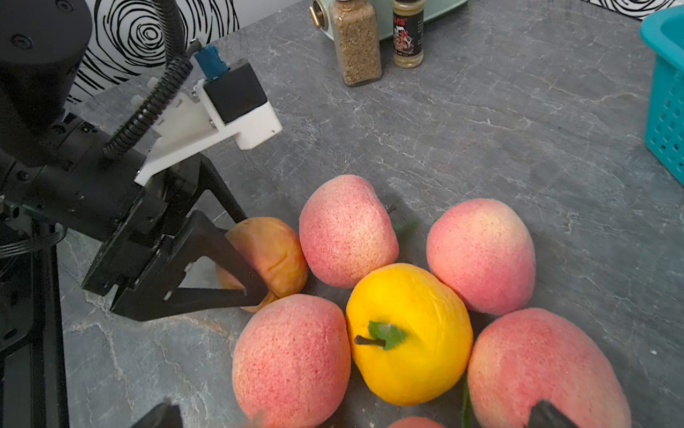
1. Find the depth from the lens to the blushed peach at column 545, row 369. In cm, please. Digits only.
18.1
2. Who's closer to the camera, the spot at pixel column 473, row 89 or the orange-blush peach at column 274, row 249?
orange-blush peach at column 274, row 249
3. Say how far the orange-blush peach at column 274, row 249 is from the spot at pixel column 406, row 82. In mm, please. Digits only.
278
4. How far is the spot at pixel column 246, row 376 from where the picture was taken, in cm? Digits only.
21.3
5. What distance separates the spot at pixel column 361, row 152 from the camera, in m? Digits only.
0.383
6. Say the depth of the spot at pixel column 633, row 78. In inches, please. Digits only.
14.8
